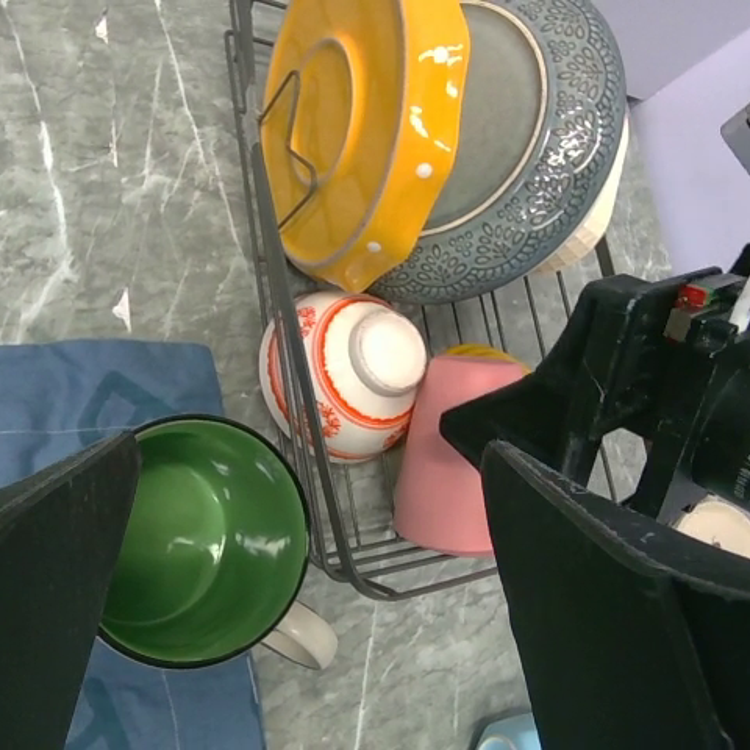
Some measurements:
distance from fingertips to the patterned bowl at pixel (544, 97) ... 27.5 cm
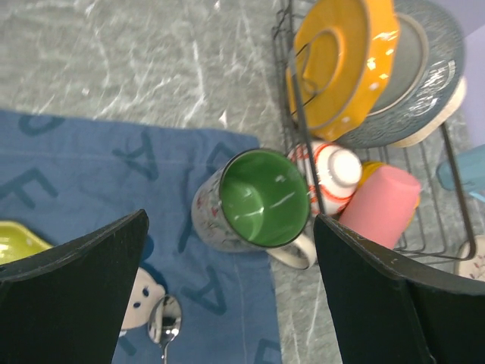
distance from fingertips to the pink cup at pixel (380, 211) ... 26.6 cm
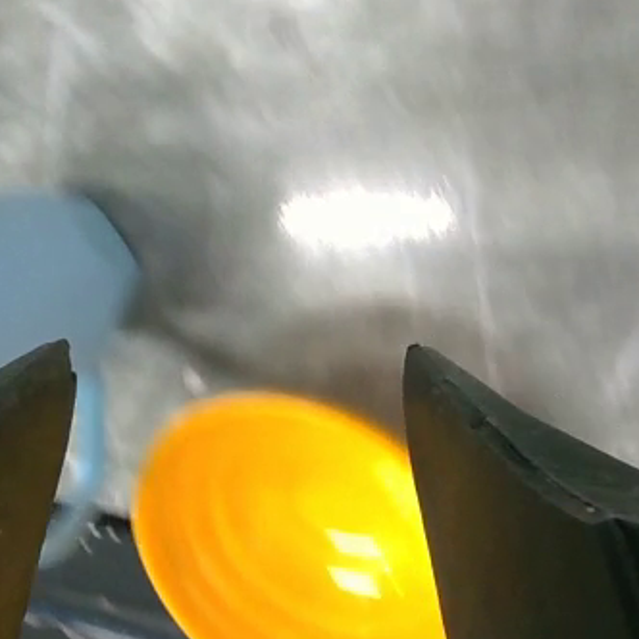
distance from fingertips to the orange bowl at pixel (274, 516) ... 15.4 cm
